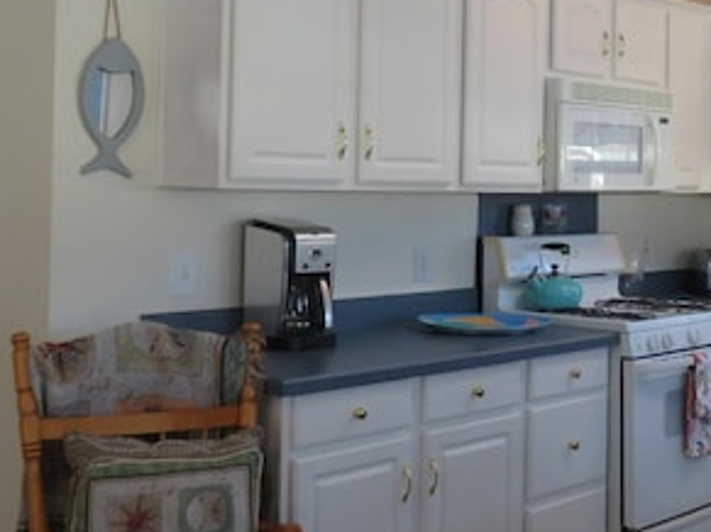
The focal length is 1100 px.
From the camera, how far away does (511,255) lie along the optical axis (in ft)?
13.3

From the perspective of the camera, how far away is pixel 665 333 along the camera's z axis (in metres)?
3.76

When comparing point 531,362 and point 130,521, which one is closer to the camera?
point 130,521

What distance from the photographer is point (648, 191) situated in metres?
4.31

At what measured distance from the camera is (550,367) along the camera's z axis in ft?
11.3

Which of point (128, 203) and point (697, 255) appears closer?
point (128, 203)

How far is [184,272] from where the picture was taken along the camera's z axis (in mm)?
3240

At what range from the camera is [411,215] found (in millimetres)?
3834

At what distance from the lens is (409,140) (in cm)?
336

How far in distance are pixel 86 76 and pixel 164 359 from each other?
2.66 feet

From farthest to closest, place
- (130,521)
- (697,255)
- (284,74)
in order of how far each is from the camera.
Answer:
(697,255), (284,74), (130,521)

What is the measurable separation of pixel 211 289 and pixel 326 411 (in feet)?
2.18

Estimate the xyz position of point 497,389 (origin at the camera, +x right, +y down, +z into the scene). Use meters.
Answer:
(0.42, 0.36, 3.27)

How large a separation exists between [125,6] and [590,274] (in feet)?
7.09

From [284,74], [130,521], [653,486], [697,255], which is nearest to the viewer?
[130,521]

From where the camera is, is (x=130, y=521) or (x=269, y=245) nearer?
(x=130, y=521)

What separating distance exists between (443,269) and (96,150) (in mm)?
1423

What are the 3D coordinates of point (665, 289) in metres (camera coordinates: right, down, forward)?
(1.42, 0.11, 4.95)

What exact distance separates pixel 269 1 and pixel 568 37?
1.35 meters

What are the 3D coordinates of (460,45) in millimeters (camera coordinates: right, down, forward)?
(341, -718, 3495)

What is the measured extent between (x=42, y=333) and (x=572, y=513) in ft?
5.69

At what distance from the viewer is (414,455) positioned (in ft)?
10.0

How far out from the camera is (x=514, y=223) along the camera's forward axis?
163 inches
